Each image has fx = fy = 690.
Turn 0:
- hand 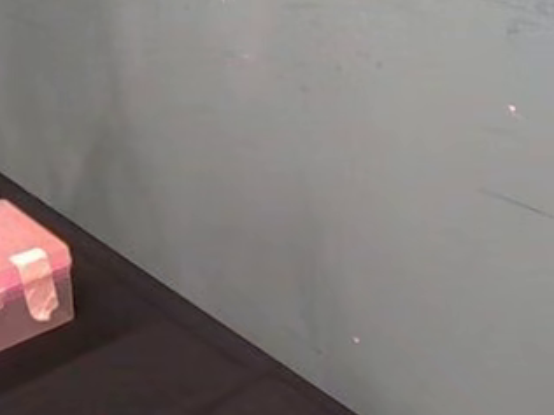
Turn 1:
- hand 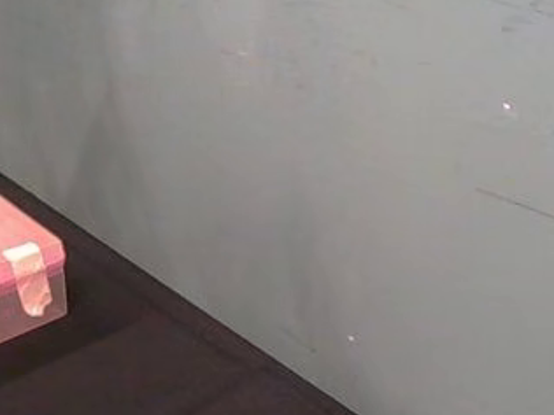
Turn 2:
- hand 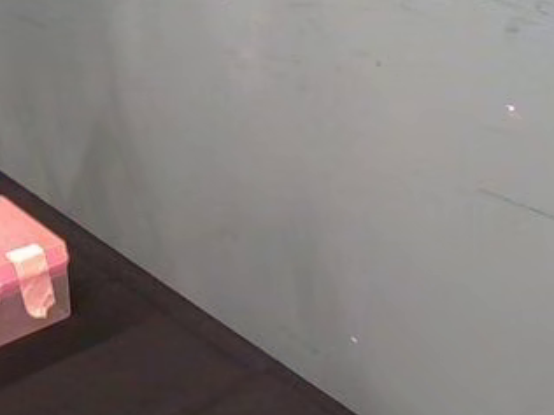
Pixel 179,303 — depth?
17.7 inches
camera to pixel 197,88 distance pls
36.7 inches
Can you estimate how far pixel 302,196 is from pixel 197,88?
8.3 inches
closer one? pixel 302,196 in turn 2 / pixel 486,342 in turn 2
pixel 486,342 in turn 2
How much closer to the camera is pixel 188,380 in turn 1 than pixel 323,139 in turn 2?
16.5 inches
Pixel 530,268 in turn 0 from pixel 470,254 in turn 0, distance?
2.5 inches
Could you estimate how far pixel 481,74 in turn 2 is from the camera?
25.4 inches
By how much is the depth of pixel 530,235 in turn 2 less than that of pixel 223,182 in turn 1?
11.8 inches
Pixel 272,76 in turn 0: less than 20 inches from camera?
no
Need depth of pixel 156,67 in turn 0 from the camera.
38.6 inches
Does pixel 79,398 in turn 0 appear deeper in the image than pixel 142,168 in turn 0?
no
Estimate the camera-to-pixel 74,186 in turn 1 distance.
49.5 inches
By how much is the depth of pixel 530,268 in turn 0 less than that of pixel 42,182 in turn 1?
27.0 inches
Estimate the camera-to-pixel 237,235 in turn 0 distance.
38.5 inches
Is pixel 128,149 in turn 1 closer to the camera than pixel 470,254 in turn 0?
no
